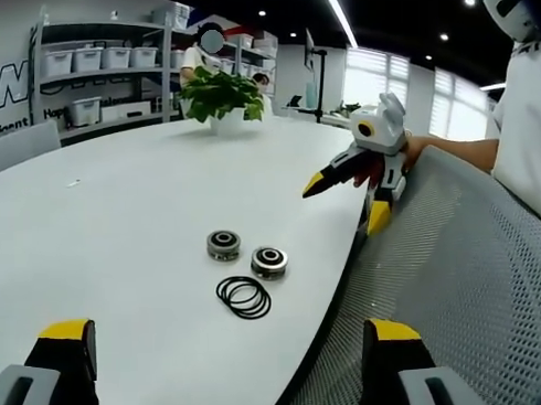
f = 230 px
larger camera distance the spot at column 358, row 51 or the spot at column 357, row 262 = The spot at column 358, row 51.
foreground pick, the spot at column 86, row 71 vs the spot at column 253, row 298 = The spot at column 253, row 298.
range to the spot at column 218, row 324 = 7.5 inches.
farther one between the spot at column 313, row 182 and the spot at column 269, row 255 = The spot at column 313, row 182.
